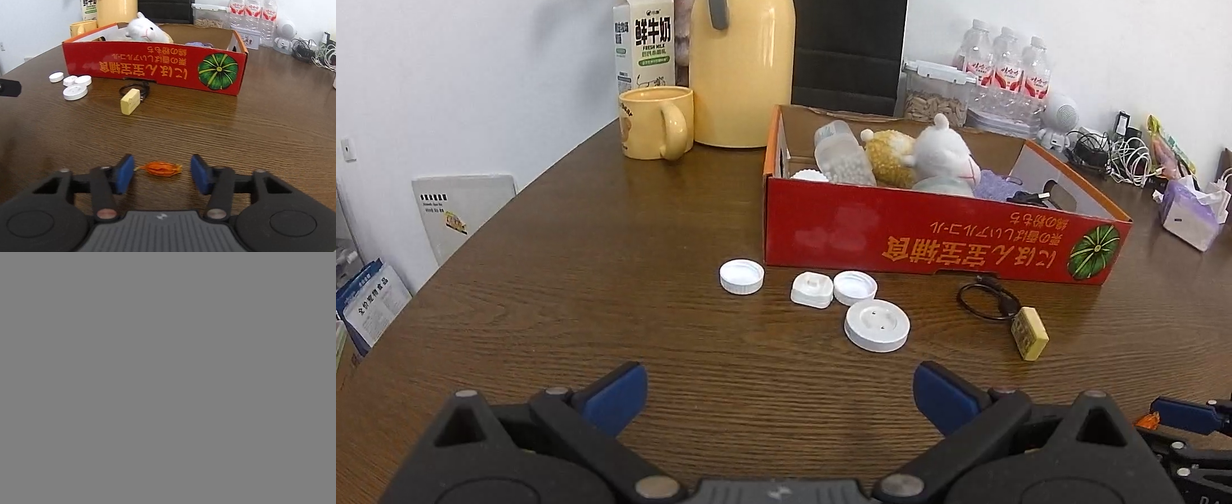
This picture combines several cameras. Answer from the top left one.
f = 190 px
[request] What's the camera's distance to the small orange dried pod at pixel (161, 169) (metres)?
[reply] 0.160 metres
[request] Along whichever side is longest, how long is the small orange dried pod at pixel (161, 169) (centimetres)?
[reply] 4.0 centimetres
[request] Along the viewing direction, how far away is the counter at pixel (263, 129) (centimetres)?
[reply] 21.1 centimetres
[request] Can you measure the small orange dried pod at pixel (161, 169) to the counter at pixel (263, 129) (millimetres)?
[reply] 140 millimetres
